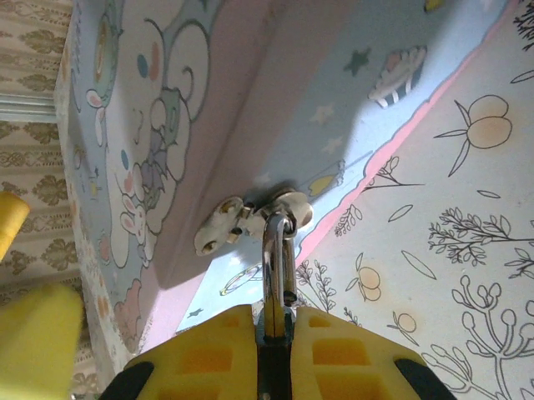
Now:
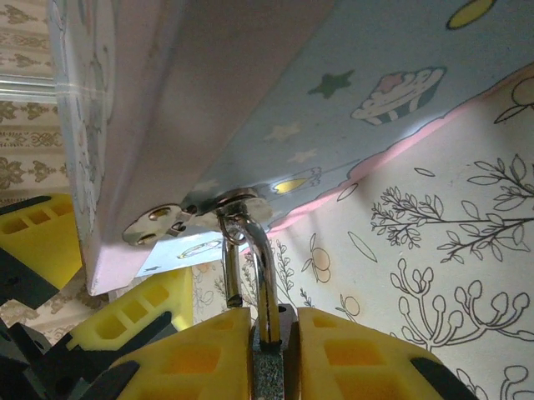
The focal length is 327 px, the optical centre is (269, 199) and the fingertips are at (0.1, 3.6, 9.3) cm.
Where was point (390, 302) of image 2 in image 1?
[451, 317]
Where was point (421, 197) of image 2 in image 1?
[486, 217]
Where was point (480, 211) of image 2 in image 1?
out of view
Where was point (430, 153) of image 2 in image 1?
[494, 176]
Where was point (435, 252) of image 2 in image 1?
[502, 269]
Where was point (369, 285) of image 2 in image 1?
[427, 301]
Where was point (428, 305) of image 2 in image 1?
[496, 319]
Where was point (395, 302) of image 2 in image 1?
[457, 318]
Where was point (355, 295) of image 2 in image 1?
[411, 312]
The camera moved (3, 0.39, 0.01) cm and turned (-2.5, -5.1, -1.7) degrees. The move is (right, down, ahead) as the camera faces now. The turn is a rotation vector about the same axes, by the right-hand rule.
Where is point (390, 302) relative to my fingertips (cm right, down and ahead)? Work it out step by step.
Match in image 1: (451, 317)
Lens distortion: small
Without the rotation = (451, 317) rotated by (2.5, 5.1, 1.7) degrees = (484, 313)
Shift in x = 484 − 390 = 94 px
Pixels from centre = 484 − 269 = 215 px
Depth = (focal length × move right − pixels from centre × move ahead) / shift = (327 × 3 − 215 × 0.01) / 94 = (981 − 2.15) / 94 = 978.85 / 94 = 10.4 cm
Right of the camera = (x − centre x) × depth / focal length = (390 − 269) × 10.4 / 327 = 3.8 cm
Down from the camera = (y − centre y) × depth / focal length = (302 − 199) × 10.4 / 327 = 3.3 cm
Offset = (right, down, depth) − fingertips = (3.8, 3.3, 10.4) − (0.1, 3.6, 9.3) = (3.7, -0.3, 1.1) cm
If I closed now, would that point be between the fingertips? maybe
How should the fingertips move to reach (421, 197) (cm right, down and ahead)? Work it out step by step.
Match in image 1: (486, 217)
Lens distortion: small
Without the rotation = (486, 217) rotated by (2.5, 5.1, 1.7) degrees = (530, 211)
Shift in x = 530 − 421 = 109 px
Pixels from centre = 530 − 269 = 261 px
Depth = (focal length × move right − pixels from centre × move ahead) / shift = (327 × 3 − 261 × 0.01) / 109 = (981 − 2.61) / 109 = 978.39 / 109 = 9.0 cm
Right of the camera = (x − centre x) × depth / focal length = (421 − 269) × 9.0 / 327 = 4.2 cm
Down from the camera = (y − centre y) × depth / focal length = (197 − 199) × 9.0 / 327 = -0.1 cm
Offset = (right, down, depth) − fingertips = (4.2, -0.1, 9.0) − (0.1, 3.6, 9.3) = (4.1, -3.7, -0.3) cm
If I closed now, would that point be between the fingertips? no
